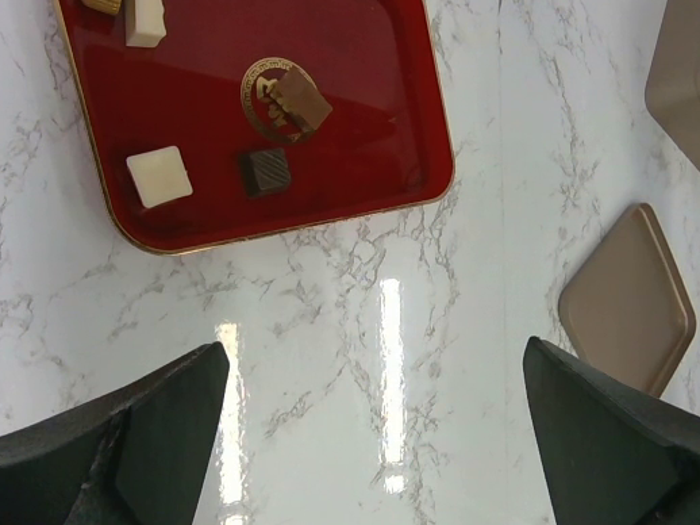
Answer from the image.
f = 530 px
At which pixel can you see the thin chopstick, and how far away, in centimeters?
not in the image

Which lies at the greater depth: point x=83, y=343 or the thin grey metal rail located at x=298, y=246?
no thin grey metal rail in this image

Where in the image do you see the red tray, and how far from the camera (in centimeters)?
x=384, y=81, 38.9cm

